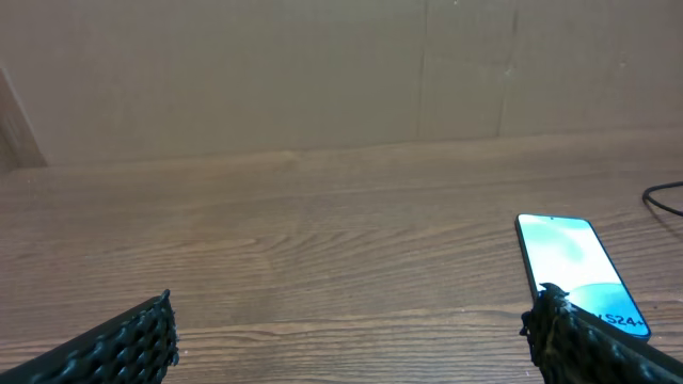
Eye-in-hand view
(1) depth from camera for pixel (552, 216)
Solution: 410 mm
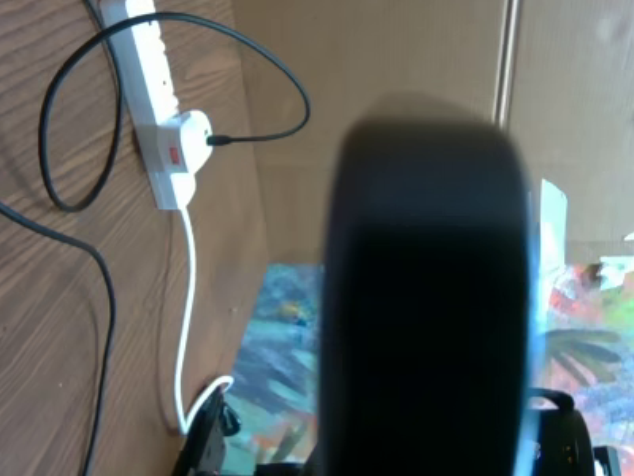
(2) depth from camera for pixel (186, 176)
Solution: 559 mm
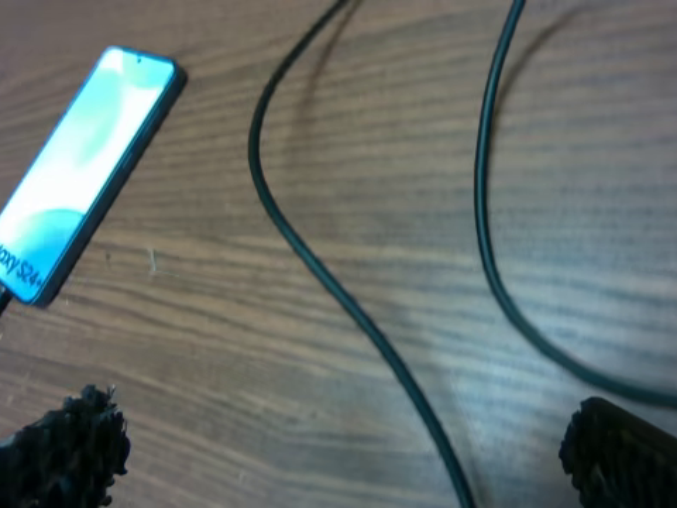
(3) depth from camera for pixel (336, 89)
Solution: 225 mm
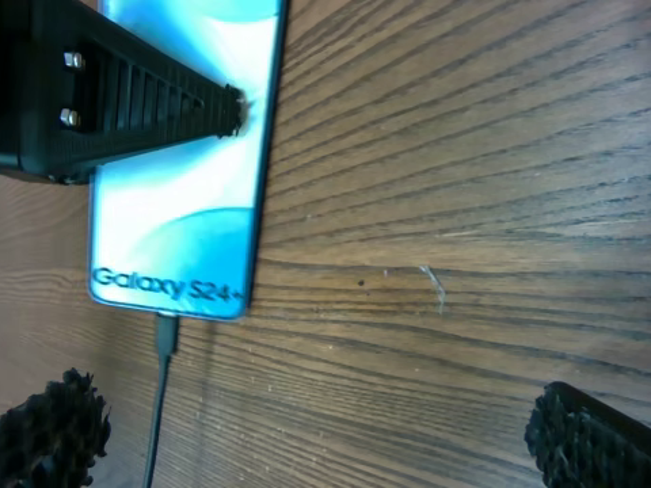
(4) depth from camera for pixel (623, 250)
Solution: 116 mm
